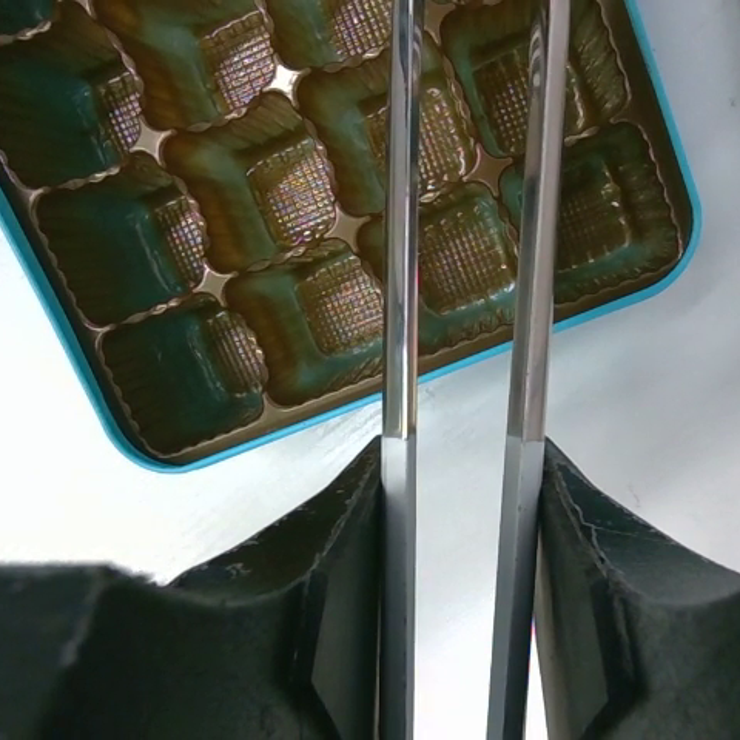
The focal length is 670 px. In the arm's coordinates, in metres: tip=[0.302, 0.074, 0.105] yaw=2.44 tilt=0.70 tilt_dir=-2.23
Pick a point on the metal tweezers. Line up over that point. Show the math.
Metal tweezers: at (506, 662)
Spot straight below the gripper: (473, 367)
Offset right in the image ≈ 0.009 m
Offset up in the image ≈ -0.025 m
Image right, in the arm's axes = (cos(yaw), sin(yaw)) = (cos(2.44), sin(2.44)) = (-0.764, 0.645)
Image up, in the arm's axes = (-sin(yaw), cos(yaw)) = (-0.645, -0.764)
Move = offset right × image right + offset up × image up = 0.009 × (-0.764, 0.645) + (-0.025) × (-0.645, -0.764) = (0.009, 0.025) m
Target = tip + move = (0.302, 0.074) + (0.009, 0.025) = (0.311, 0.099) m
Distance to move = √(0.009² + 0.025²) = 0.027 m
Lined up to begin with (within 0.02 m)? 0.027 ≥ 0.02, so no
